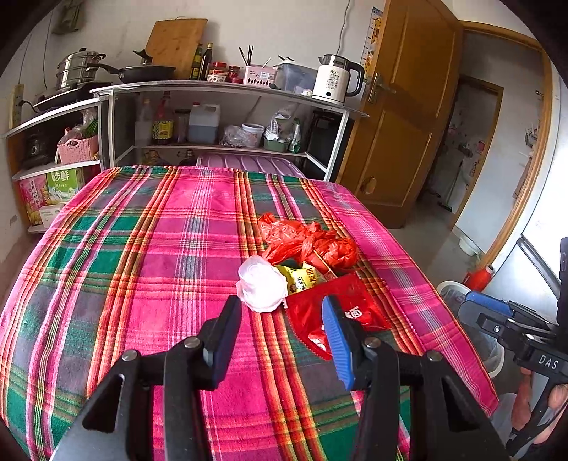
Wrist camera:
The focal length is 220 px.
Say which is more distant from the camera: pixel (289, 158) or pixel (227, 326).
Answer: pixel (289, 158)
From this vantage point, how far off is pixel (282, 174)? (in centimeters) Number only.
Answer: 104.1
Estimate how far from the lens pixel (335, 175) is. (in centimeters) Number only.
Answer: 116.1
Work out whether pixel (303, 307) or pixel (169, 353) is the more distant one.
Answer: pixel (303, 307)
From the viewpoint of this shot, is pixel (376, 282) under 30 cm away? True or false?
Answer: true
